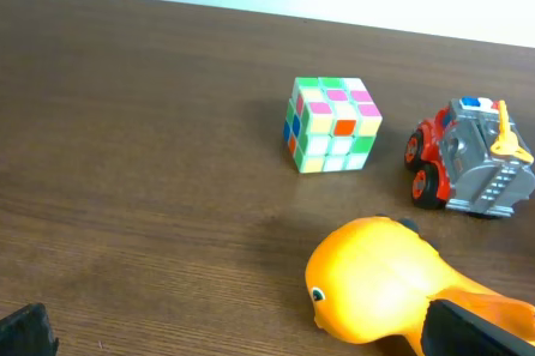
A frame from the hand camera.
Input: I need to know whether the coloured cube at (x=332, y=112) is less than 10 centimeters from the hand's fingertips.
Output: no
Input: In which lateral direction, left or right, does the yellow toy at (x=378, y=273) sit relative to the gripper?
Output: right
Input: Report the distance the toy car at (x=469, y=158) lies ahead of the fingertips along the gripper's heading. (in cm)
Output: ~17 centimeters
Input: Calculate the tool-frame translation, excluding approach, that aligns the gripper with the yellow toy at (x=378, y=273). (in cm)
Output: 7 centimeters right, then 5 centimeters down
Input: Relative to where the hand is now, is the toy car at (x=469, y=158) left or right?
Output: right
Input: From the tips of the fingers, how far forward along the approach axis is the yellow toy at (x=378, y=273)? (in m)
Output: ~0.08 meters
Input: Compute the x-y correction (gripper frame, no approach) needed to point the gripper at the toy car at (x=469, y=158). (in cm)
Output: 15 centimeters right, then 3 centimeters down
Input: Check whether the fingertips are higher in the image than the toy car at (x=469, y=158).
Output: no
